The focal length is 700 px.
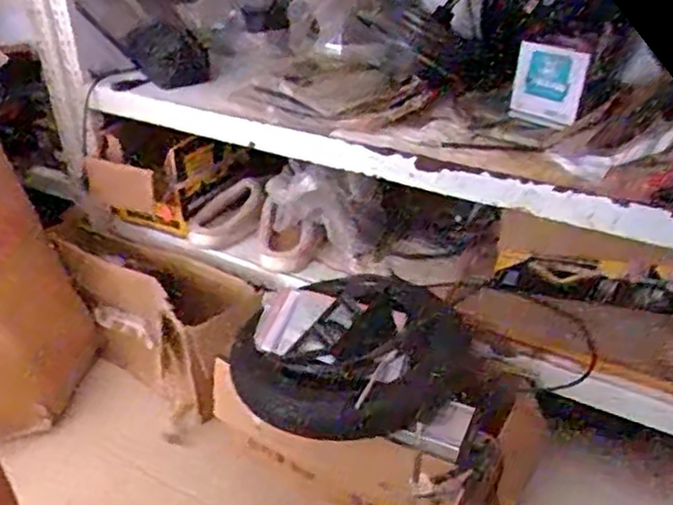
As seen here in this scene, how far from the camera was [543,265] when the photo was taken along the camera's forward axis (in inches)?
43.65

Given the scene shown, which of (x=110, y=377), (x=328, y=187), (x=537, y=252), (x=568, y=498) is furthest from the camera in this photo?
(x=110, y=377)

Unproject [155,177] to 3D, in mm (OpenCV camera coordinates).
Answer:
(-353, -145, 1368)

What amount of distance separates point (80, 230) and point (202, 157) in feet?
1.068

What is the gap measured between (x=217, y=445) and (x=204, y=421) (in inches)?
1.89

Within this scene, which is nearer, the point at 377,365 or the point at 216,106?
the point at 377,365

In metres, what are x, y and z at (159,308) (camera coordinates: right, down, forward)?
(-0.321, 0.101, 1.270)

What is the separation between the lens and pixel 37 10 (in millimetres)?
1366

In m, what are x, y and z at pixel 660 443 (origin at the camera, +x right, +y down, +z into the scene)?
(0.444, 0.263, 0.963)

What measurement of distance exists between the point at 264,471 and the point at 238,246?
16.92 inches

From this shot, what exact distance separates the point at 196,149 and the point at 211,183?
77 mm

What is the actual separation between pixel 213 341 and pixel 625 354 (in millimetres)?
646

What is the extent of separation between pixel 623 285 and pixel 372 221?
0.422m

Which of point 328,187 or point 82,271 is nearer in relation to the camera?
point 328,187

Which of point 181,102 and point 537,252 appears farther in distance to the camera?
point 181,102

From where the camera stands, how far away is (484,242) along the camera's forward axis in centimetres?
113.8

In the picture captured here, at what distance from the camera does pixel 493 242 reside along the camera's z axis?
1.120 meters

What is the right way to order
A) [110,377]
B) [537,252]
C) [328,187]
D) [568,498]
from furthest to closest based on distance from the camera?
[110,377]
[328,187]
[537,252]
[568,498]

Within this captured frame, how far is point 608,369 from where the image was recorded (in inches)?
40.41

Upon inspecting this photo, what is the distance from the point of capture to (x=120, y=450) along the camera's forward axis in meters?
1.271

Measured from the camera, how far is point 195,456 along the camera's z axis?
1.218 m

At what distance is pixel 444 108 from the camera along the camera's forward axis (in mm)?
1143

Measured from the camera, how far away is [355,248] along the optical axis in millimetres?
1281
